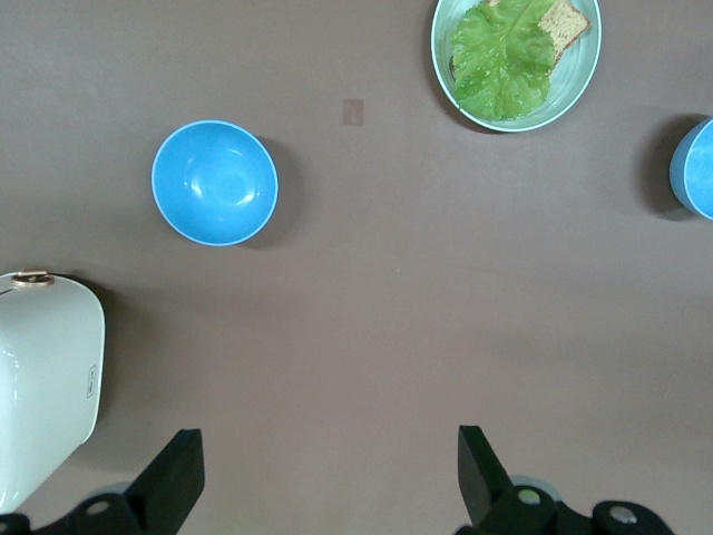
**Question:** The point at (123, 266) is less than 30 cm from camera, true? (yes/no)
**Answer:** No

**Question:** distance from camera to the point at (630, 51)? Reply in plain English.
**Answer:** Depth: 51.9 cm.

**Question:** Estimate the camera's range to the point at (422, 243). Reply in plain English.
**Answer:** Looks like 55.4 cm.

